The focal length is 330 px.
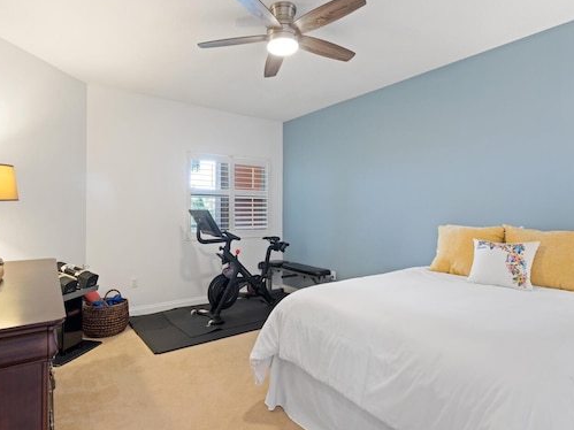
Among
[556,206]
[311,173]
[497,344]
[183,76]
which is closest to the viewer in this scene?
[497,344]

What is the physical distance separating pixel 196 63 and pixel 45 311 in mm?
2666

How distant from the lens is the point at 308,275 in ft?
14.3

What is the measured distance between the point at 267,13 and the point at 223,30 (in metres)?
0.71

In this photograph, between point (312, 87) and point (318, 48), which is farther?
point (312, 87)

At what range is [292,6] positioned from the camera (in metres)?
2.16

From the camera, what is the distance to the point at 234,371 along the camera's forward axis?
265 cm

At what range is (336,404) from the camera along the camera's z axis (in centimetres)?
185

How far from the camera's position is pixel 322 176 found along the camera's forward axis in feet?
15.1

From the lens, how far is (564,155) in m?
2.64

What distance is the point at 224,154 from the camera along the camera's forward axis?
4613 millimetres

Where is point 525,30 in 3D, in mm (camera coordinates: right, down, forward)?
(1827, -1429, 2668)

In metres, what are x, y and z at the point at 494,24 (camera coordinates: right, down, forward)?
(1.53, -1.42, 2.55)

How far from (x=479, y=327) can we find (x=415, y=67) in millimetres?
2656

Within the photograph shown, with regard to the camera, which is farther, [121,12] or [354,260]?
[354,260]

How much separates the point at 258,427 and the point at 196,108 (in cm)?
369

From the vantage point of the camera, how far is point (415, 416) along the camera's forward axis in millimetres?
1369

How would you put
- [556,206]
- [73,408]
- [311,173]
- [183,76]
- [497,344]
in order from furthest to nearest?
1. [311,173]
2. [183,76]
3. [556,206]
4. [73,408]
5. [497,344]

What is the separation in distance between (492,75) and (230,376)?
11.0 ft

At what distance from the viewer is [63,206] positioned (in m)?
3.23

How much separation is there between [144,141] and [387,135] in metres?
2.86

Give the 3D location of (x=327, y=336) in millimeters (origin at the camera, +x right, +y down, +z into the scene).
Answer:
(209, 649, 1805)
